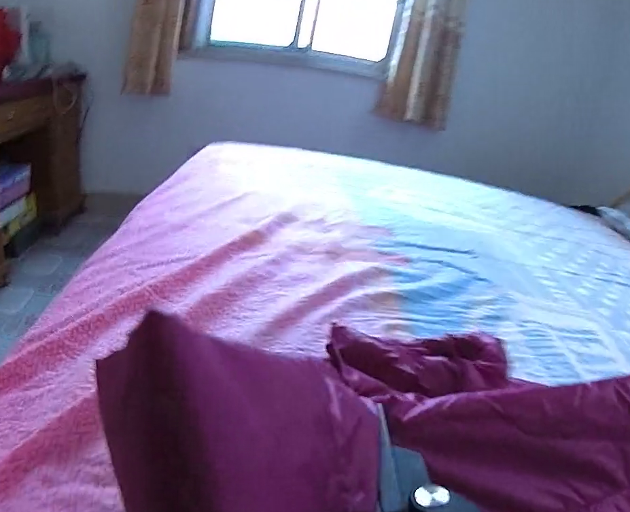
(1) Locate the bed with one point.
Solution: <277, 270>
